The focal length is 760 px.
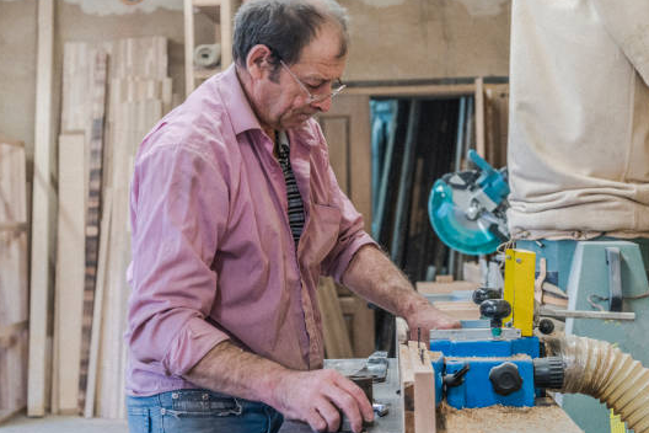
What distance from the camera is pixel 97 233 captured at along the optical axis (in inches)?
187

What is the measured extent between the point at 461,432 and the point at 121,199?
3.78 meters

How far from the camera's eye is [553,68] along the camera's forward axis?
7.33 feet

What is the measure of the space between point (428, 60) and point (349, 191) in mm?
980

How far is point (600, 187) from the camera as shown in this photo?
2.14 m

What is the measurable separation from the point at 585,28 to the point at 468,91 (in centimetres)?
264

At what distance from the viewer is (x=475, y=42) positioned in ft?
15.9

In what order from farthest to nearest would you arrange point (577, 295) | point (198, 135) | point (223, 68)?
point (223, 68) → point (577, 295) → point (198, 135)

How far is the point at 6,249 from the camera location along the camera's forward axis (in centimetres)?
463

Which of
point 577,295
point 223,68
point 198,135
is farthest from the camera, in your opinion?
point 223,68

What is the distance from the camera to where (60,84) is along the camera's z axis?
4982mm

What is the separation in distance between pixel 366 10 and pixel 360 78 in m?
0.43

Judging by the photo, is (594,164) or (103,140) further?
(103,140)

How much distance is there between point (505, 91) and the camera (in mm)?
4801

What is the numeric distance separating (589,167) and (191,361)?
137 centimetres

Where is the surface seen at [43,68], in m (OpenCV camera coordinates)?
(-1.79, -0.94, 4.89)

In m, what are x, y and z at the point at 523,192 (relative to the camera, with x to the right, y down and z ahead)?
(0.61, -0.07, 2.33)

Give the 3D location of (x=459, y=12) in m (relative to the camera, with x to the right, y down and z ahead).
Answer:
(0.86, -1.30, 4.85)

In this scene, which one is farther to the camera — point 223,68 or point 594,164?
point 223,68

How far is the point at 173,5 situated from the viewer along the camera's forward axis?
498 centimetres

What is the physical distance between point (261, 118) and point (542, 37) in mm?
1063

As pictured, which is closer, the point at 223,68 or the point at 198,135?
the point at 198,135

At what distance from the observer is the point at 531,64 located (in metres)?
2.28
